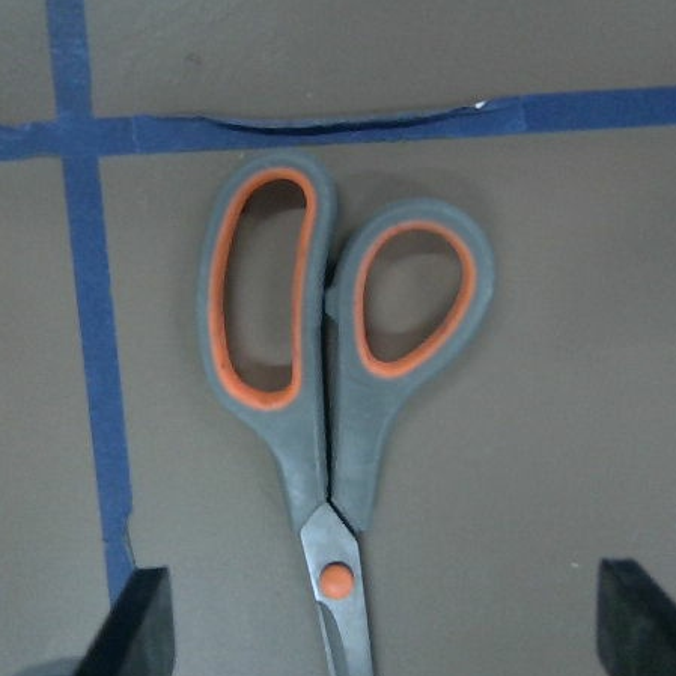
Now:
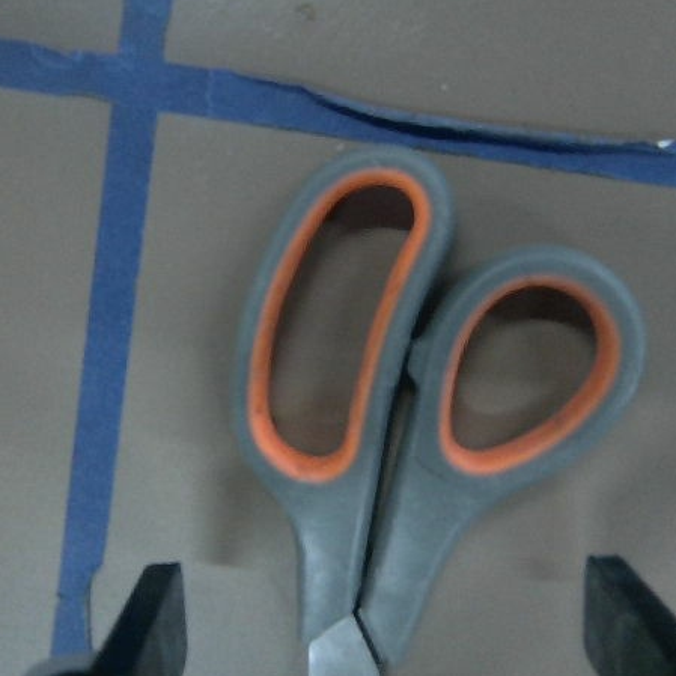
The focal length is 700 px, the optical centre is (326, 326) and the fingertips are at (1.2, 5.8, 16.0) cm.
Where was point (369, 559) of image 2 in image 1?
[330, 456]
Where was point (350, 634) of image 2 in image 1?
[328, 517]
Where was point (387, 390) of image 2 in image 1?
[314, 330]
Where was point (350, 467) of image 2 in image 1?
[299, 393]
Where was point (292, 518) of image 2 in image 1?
[266, 440]
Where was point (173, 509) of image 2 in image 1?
[177, 454]
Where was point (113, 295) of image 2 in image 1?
[95, 303]
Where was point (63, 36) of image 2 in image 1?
[12, 114]
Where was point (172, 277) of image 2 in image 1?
[137, 280]
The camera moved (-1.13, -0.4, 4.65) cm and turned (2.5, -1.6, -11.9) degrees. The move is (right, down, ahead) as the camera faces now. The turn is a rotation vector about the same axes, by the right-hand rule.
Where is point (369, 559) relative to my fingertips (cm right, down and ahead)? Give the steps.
Match in image 1: (330, 456)
Lens distortion: small
Without the rotation = (330, 456) rotated by (-2.5, 1.6, 11.9) degrees = (319, 488)
Parallax in y = 488 - 559 = -71 px
Pixels from centre = 488 - 326 = 162 px
Depth = (focal length × move down - pixels from centre × move ahead) / parallax = (700 × (-0.4) - 162 × 4.65) / (-71) = (-280 - 753.3) / (-71) = -1033.3 / (-71) = 14.6 cm
Right of the camera = (x - centre x) × depth / focal length = (369 - 326) × 14.6 / 700 = 0.9 cm
Down from the camera = (y - centre y) × depth / focal length = (559 - 326) × 14.6 / 700 = 4.9 cm
Offset = (right, down, depth) - fingertips = (0.9, 4.9, 14.6) - (1.2, 5.8, 16.0) = (-0.3, -0.9, -1.4) cm
Is that point where the fingertips would close? maybe
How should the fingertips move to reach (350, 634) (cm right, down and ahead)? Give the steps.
Match in image 1: (328, 517)
Lens distortion: small
Without the rotation = (328, 517) rotated by (-2.5, 1.6, 11.9) degrees = (304, 548)
Parallax in y = 548 - 634 = -86 px
Pixels from centre = 548 - 326 = 222 px
Depth = (focal length × move down - pixels from centre × move ahead) / parallax = (700 × (-0.4) - 222 × 4.65) / (-86) = (-280 - 1032.3) / (-86) = -1312.3 / (-86) = 15.3 cm
Right of the camera = (x - centre x) × depth / focal length = (350 - 326) × 15.3 / 700 = 0.5 cm
Down from the camera = (y - centre y) × depth / focal length = (634 - 326) × 15.3 / 700 = 6.7 cm
Offset = (right, down, depth) - fingertips = (0.5, 6.7, 15.3) - (1.2, 5.8, 16.0) = (-0.7, 0.9, -0.7) cm
Is that point where the fingertips would close? yes
